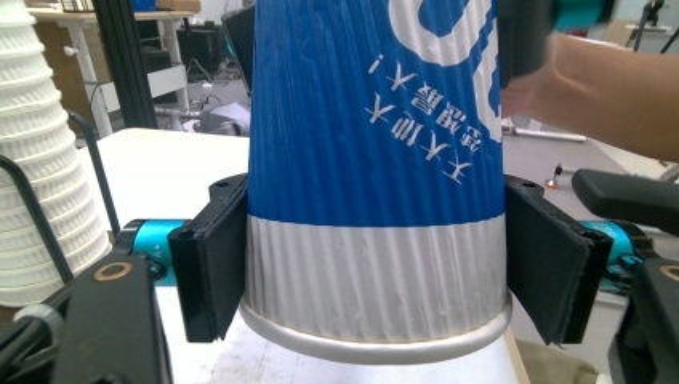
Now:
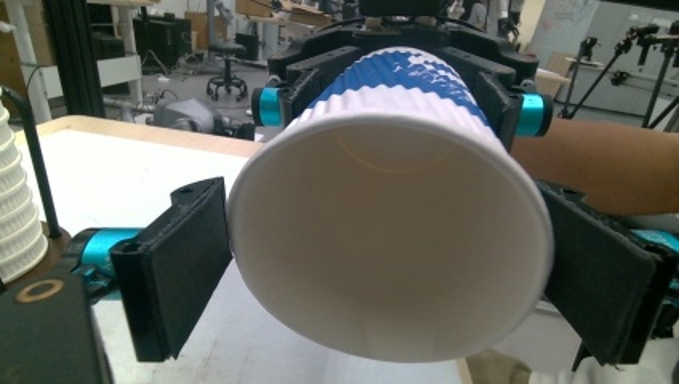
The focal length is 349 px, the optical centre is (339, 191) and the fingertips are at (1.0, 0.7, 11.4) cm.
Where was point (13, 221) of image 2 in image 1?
[76, 216]
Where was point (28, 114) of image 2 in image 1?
[89, 133]
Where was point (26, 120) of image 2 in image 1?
[90, 140]
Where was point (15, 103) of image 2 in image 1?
[79, 124]
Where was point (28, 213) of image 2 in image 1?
[88, 210]
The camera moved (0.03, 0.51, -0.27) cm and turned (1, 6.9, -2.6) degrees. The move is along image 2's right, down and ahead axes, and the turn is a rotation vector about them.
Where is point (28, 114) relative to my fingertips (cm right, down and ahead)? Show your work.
In image 1: (89, 133)
Lens distortion: small
With the camera's turn undone = (89, 133) rotated by (-1, -6.9, 2.6) degrees = (23, 120)
Shift in y = 120 - 114 = 6 px, too small to triangulate
Estimated depth ≈ 23.7 cm
Right of the camera ≈ -21.4 cm
Down from the camera ≈ -5.3 cm
Offset = (right, down, depth) - fingertips = (-21.4, -5.3, 23.7) - (1.0, 0.7, 11.4) = (-22.4, -6.0, 12.3) cm
Is that point where the fingertips would close? no
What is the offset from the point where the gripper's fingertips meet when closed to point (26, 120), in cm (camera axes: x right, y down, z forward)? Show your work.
In image 1: (90, 140)
Lens distortion: small
With the camera's turn undone = (90, 140) rotated by (-1, -6.9, 2.6) degrees = (24, 128)
Shift in y = 128 - 120 = 8 px, too small to triangulate
Estimated depth ≈ 23.7 cm
Right of the camera ≈ -21.5 cm
Down from the camera ≈ -4.9 cm
Offset = (right, down, depth) - fingertips = (-21.5, -4.9, 23.7) - (1.0, 0.7, 11.4) = (-22.5, -5.6, 12.3) cm
Is that point where the fingertips would close? no
